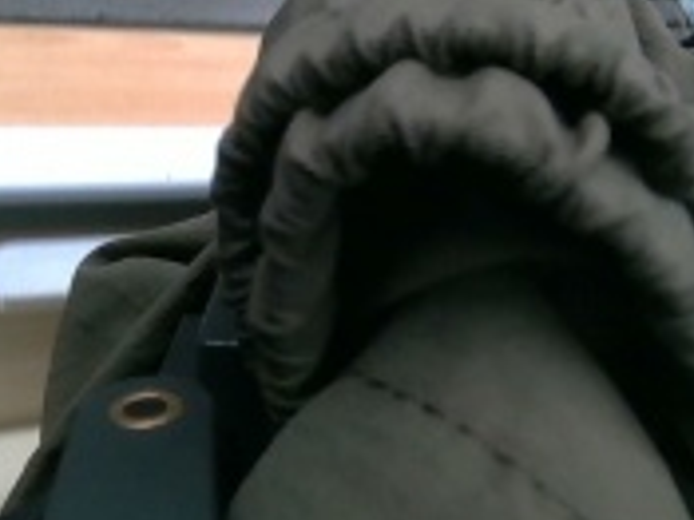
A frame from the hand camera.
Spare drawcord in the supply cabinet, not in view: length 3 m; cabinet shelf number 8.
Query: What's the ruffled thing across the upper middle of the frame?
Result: It's the gathered edge of some dark olive-grey fabric.
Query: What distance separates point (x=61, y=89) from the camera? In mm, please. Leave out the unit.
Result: 386
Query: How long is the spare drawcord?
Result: The spare drawcord is 3 m long.
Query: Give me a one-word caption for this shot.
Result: Fabric
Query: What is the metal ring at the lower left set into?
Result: a dark strap or tab
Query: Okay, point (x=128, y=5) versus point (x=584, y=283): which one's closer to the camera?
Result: point (x=584, y=283)
